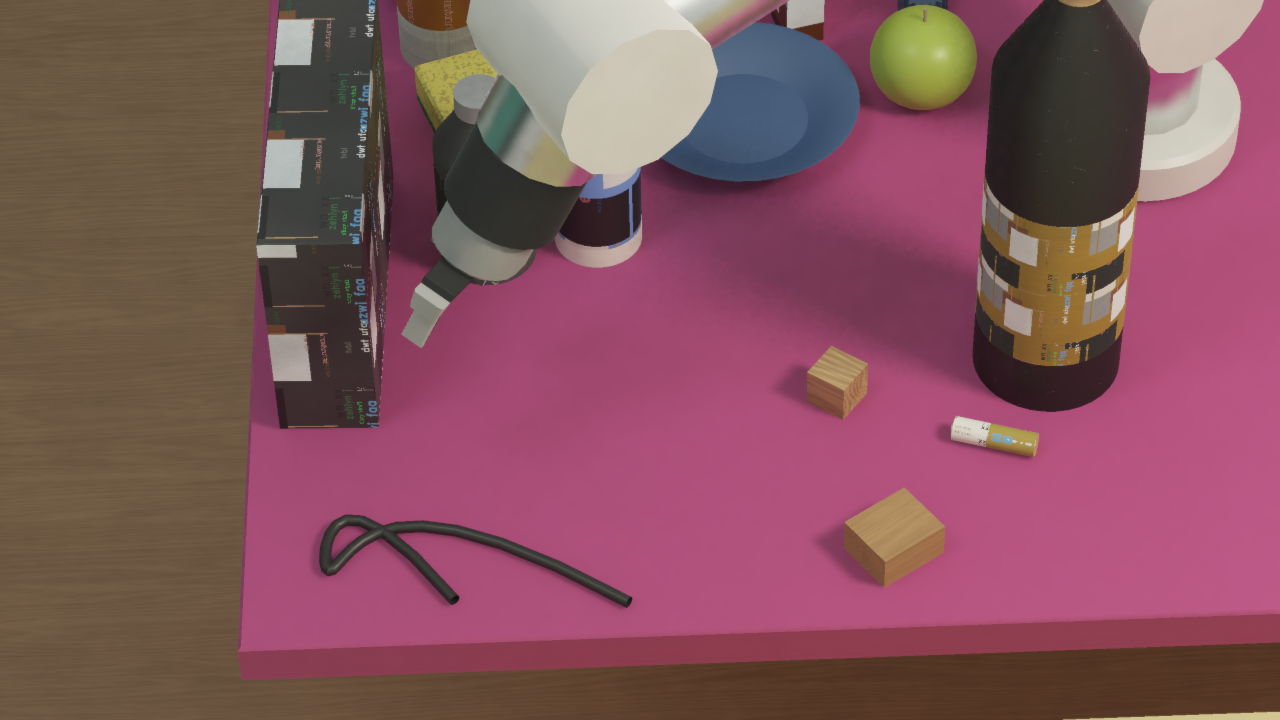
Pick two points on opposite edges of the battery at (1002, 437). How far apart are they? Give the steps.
Actual span ≈ 5.1 cm
Edge pixels: (951, 427), (1037, 445)
Apparent span = sqrt((1037 - 951)^2 + (445 - 427)^2) = 88 px
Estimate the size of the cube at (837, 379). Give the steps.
Actual span ≈ 3.5 cm
Edge pixels: (823, 409), (850, 355)
Apparent span = sqrt((850 - 823)^2 + (409 - 355)^2) = 60 px
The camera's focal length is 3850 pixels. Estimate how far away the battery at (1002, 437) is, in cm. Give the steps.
Distance from the camera = focal length * actual span / apparent span = 3850 * 5.1 / 88 = 223.1 cm
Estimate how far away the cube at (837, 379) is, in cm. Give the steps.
Distance from the camera = focal length * actual span / apparent span = 3850 * 3.5 / 60 = 224.6 cm
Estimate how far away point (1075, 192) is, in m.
2.150
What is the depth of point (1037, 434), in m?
2.253
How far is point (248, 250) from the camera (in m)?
3.609
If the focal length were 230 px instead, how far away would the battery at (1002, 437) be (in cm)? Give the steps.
Distance from the camera = focal length * actual span / apparent span = 230 * 5.1 / 88 = 13.3 cm
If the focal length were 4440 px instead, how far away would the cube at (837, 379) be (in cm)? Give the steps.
Distance from the camera = focal length * actual span / apparent span = 4440 * 3.5 / 60 = 259.0 cm
